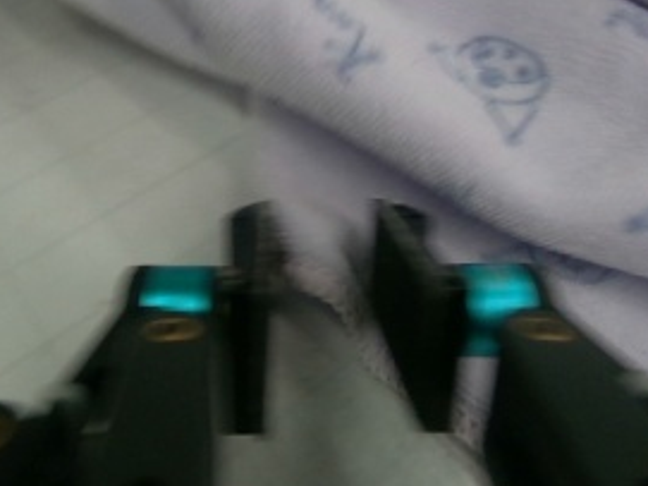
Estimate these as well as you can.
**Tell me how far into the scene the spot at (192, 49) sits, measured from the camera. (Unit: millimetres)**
125 millimetres.

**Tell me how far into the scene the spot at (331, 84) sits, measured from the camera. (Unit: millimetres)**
91 millimetres.

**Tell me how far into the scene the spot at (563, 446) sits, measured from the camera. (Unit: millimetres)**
54 millimetres.

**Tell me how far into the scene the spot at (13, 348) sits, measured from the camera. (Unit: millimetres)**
99 millimetres.

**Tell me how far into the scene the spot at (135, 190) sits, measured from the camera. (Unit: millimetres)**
118 millimetres.

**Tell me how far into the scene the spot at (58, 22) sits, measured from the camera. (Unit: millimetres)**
140 millimetres.

